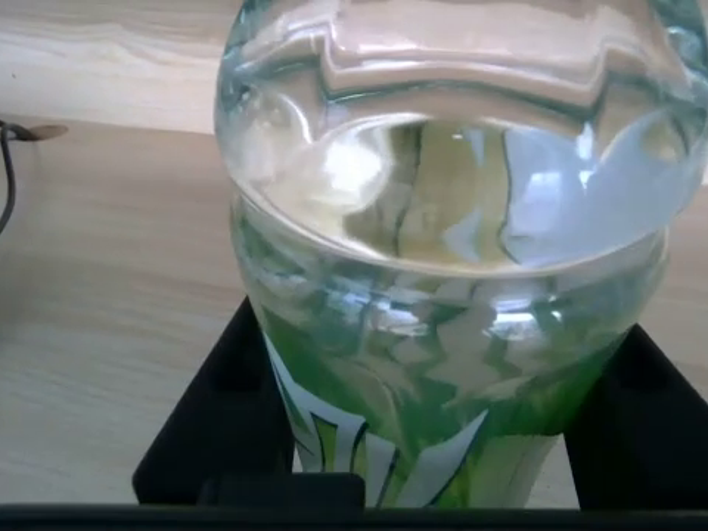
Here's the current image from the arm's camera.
distance camera the point at column 59, row 339
Report lengths in millimetres. A rough figure will do. -> around 272 millimetres
distance camera the point at column 43, row 282
Report lengths in millimetres. A rough figure will do. -> around 318 millimetres
distance camera the point at column 127, row 316
Report lengths in millimetres. A rough figure will do. -> around 284 millimetres
